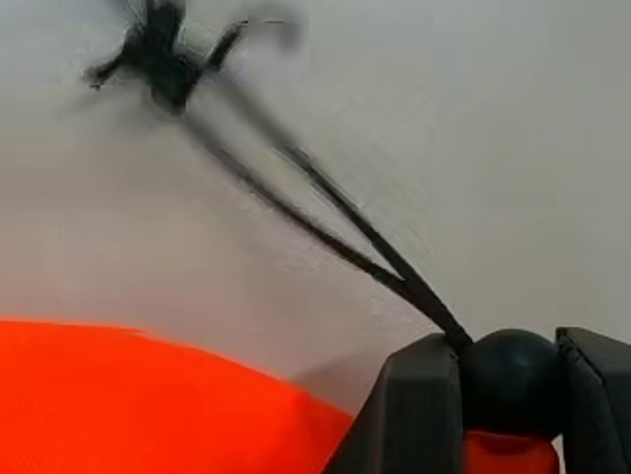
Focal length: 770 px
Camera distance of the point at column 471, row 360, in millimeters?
90mm.
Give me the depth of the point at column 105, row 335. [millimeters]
123mm.
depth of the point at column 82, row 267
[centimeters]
13.0cm.
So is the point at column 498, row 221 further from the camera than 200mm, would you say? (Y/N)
N.
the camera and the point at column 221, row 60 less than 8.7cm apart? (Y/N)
N.
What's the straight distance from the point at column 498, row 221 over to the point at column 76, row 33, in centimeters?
8.8cm.
